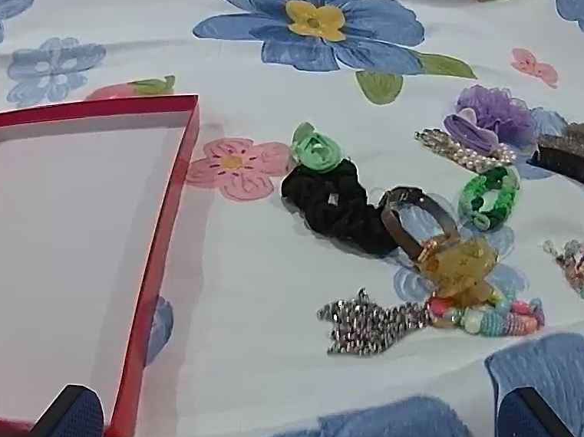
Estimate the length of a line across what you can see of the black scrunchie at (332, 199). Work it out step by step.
Actual size ≈ 4.2 cm
Edges: (310, 227), (366, 197)
Apparent size = √((366 - 310)² + (227 - 197)²) = 64 px
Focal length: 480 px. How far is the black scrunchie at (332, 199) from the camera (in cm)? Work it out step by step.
Depth = focal length · actual size / apparent size = 480 · 4.2 / 64 = 31.5 cm
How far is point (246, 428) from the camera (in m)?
0.200
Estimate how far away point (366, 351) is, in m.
0.239
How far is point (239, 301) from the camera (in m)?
0.256
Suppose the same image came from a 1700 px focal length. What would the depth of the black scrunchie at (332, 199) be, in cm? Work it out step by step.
Depth = focal length · actual size / apparent size = 1700 · 4.2 / 64 = 111.6 cm
